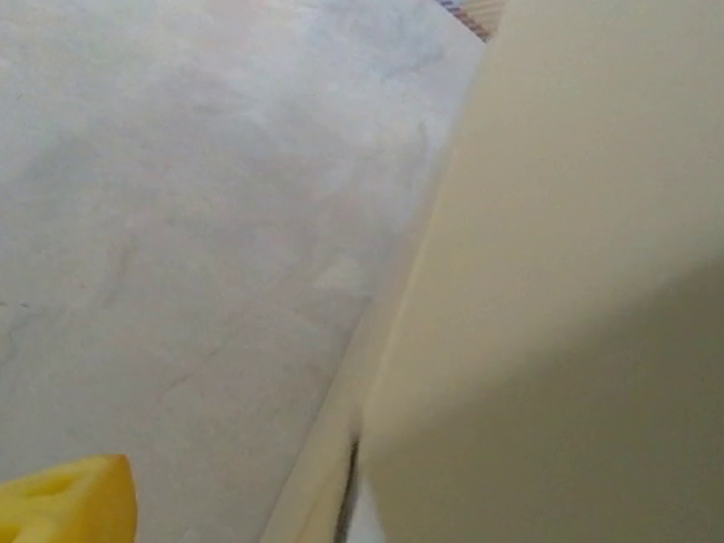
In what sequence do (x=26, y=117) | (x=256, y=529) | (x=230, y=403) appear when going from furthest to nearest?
(x=26, y=117) → (x=230, y=403) → (x=256, y=529)

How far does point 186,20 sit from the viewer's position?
428mm

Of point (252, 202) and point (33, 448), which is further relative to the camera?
point (252, 202)

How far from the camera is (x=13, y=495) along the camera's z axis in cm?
7.5

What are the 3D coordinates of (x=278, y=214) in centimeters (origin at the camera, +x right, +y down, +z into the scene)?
(-4.6, -3.2, 34.6)

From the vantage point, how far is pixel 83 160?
0.979 ft

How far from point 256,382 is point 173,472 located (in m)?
0.06

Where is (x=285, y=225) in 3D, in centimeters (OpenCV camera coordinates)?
(-4.2, -2.5, 34.2)

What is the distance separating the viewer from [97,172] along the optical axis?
29.9cm

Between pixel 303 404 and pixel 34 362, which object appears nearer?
pixel 34 362

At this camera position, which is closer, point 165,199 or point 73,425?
point 73,425

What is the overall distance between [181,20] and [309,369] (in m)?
0.28

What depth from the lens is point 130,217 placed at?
29.1cm

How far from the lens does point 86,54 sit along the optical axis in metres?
0.35

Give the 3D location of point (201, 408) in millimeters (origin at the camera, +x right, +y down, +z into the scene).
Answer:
(-64, 54, 249)

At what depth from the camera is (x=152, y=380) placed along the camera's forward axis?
0.24 metres

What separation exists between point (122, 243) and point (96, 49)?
15.0 cm

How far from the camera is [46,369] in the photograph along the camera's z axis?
226mm

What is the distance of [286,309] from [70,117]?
0.492 feet

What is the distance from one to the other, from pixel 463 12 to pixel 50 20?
545 mm

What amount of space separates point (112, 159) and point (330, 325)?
0.453 feet

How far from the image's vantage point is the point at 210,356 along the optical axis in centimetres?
26.6

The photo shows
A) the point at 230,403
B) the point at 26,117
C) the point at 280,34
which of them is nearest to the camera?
the point at 230,403
